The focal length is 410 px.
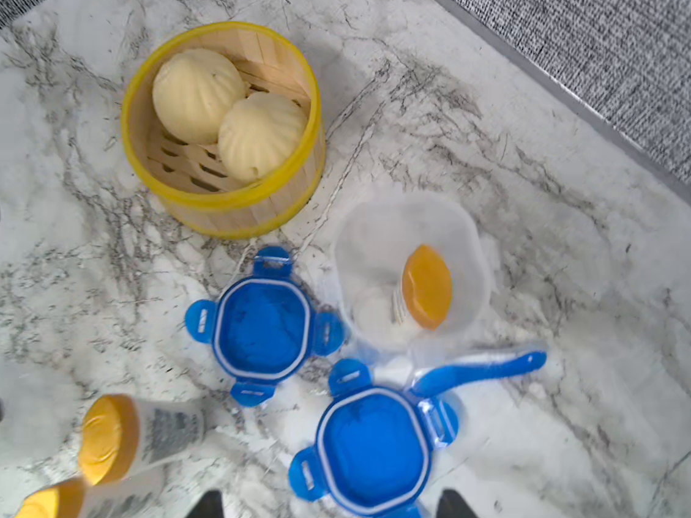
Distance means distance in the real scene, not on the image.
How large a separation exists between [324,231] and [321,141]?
7.2 centimetres

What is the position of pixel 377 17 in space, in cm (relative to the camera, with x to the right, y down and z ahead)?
(3.3, -23.9, 45.3)

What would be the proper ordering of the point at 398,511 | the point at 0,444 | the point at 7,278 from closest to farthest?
1. the point at 398,511
2. the point at 0,444
3. the point at 7,278

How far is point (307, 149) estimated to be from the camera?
1.059 feet

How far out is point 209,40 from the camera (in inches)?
14.45

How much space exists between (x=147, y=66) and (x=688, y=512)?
0.52 metres

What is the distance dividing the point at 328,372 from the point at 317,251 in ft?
0.33

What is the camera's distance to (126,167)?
1.303ft

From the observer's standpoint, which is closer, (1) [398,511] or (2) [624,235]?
(1) [398,511]

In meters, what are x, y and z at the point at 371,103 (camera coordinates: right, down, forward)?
(0.025, -0.144, 0.419)

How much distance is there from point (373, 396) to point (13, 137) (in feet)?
1.41

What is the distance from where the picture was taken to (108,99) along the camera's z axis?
424mm

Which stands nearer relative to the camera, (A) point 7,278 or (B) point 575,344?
(B) point 575,344

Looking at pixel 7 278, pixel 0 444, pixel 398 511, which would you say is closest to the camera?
pixel 398 511

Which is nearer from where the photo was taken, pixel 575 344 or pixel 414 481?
pixel 414 481

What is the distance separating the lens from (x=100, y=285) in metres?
0.36

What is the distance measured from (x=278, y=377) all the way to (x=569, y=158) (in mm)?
321

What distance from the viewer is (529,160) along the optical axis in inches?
15.53

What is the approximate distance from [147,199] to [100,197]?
0.155ft

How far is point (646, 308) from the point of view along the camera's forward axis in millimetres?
342

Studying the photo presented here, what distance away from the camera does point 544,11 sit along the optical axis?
0.39 meters

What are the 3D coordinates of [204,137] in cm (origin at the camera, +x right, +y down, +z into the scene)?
(-11.9, -9.4, 34.6)

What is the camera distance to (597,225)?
37.0cm
